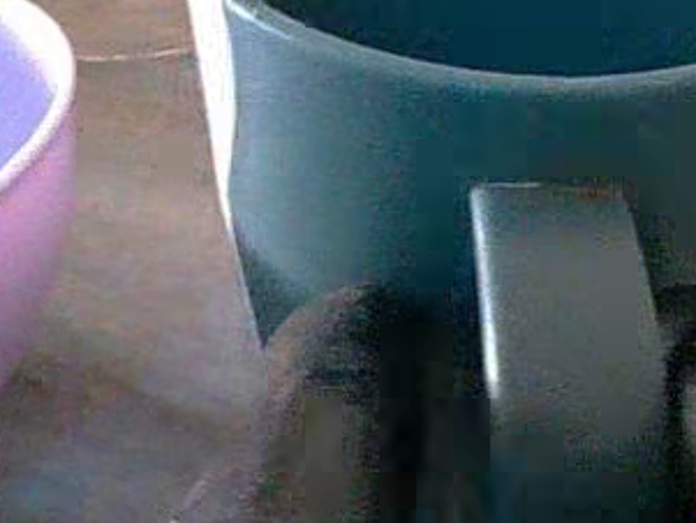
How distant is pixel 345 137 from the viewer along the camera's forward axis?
0.09m

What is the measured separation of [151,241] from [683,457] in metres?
0.17

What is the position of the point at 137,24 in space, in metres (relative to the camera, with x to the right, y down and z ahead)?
(-0.063, -0.072, 0.293)

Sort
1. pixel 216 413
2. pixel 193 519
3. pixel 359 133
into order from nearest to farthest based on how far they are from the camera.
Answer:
pixel 193 519 → pixel 359 133 → pixel 216 413

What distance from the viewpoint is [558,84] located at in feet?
0.25

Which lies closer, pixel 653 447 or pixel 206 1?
pixel 653 447

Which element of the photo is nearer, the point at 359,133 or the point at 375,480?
the point at 375,480

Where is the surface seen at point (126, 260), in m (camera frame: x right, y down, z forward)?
(-0.048, 0.000, 0.210)

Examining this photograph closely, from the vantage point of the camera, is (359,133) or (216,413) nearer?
(359,133)

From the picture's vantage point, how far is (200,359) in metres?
0.18

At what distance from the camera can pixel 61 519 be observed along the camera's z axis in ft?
0.50

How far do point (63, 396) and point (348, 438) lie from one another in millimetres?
122

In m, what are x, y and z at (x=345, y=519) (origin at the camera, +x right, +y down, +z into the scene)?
(0.000, 0.017, 0.060)

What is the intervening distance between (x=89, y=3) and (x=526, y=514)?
0.847 ft

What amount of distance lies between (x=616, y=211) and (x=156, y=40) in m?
0.24

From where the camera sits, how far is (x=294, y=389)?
74 millimetres

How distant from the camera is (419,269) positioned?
0.09 m

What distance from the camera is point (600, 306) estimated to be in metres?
0.07

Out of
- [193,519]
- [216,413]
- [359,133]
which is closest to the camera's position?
[193,519]

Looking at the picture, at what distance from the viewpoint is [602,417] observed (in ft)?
0.22

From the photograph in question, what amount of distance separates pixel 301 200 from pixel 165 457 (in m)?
0.08

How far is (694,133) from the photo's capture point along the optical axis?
81mm

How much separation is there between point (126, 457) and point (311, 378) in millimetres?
99
